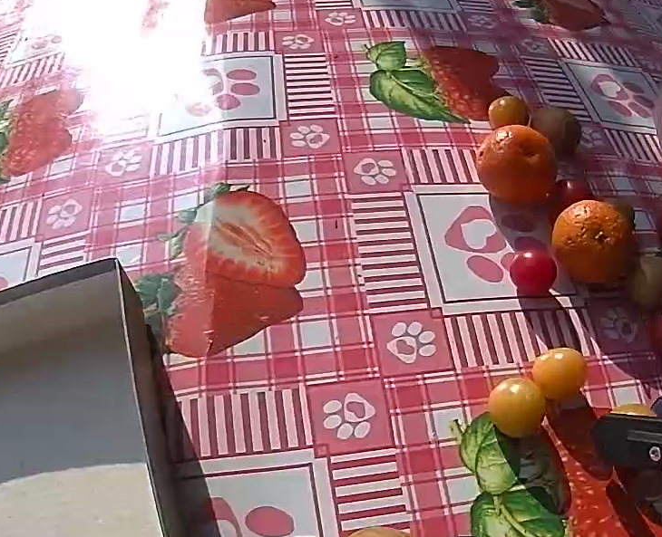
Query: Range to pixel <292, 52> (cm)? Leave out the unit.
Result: 33.2
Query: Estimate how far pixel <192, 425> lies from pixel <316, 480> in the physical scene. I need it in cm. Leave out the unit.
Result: 5.1
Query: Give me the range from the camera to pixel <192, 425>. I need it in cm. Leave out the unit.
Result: 20.1
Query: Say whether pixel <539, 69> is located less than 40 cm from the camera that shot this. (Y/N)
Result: Y
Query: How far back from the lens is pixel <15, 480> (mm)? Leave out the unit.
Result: 182
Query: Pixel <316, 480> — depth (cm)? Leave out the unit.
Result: 19.1
